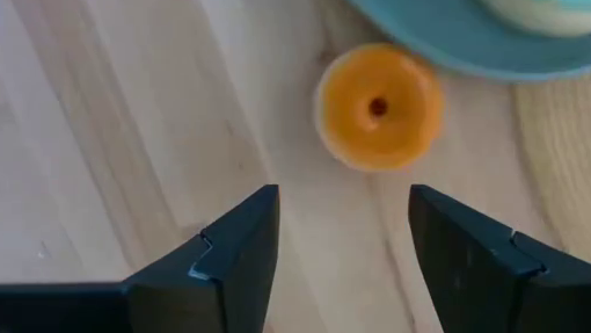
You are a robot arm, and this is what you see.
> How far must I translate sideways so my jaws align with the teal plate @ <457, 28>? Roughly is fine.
right 46 millimetres
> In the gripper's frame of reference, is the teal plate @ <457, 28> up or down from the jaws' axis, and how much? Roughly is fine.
up 45 millimetres
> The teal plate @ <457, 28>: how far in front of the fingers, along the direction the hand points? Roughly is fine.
62 millimetres
